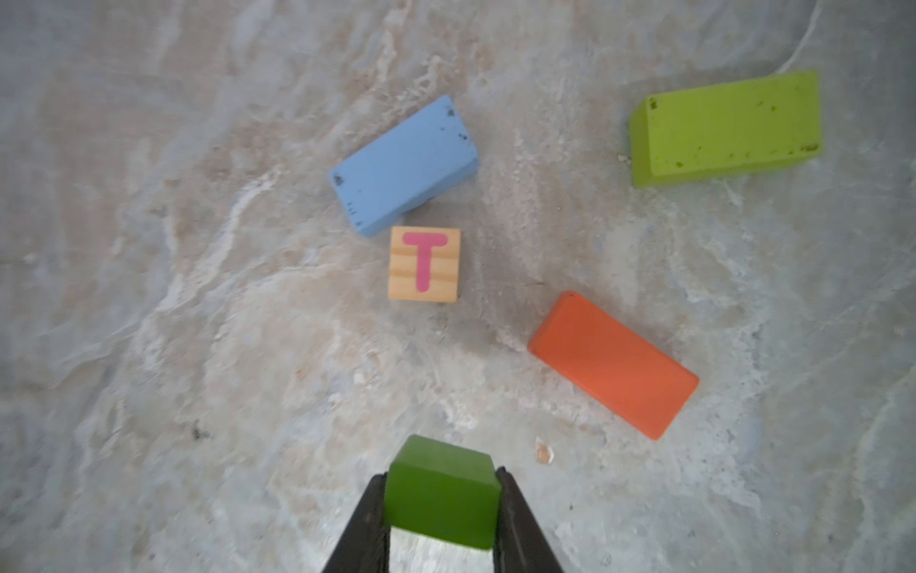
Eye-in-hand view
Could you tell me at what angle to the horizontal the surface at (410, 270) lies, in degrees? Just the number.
0
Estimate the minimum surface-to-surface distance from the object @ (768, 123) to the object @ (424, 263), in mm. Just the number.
76
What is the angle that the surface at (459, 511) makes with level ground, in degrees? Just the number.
5
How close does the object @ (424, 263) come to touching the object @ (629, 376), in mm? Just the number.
36
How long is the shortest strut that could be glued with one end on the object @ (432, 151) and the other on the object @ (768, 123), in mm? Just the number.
65
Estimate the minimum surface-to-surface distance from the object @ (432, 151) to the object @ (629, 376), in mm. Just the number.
61
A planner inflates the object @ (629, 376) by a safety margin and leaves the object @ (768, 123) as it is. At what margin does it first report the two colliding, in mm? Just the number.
50
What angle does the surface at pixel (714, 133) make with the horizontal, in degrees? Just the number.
1
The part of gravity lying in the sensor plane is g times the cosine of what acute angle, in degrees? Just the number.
86
